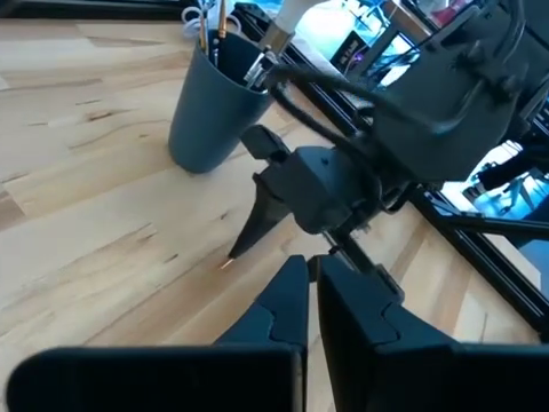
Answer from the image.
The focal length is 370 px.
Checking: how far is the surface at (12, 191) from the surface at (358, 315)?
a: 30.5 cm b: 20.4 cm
a
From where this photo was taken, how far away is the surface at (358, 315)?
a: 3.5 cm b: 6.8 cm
b
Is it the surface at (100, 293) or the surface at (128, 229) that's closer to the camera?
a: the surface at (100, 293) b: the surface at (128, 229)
a
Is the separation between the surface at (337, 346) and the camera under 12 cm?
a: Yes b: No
a
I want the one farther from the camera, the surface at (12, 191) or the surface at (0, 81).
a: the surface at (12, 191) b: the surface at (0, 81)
b
